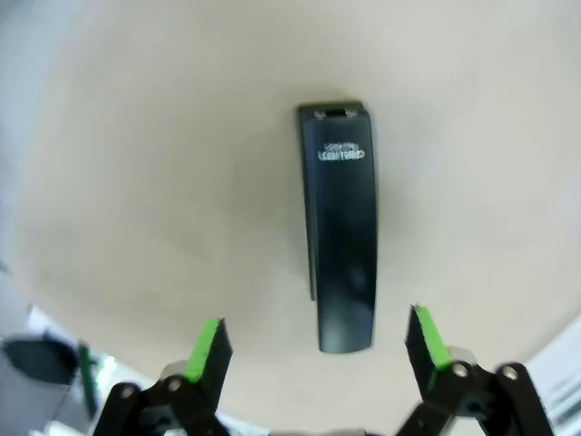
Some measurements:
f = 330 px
The estimated depth of point x=507, y=353 from the camera is 255 millimetres.
In the real scene, point x=507, y=353 and point x=153, y=283 are separated by 313 millimetres, point to point.
The estimated distance from point x=47, y=187 to point x=234, y=145 is 131 millimetres.
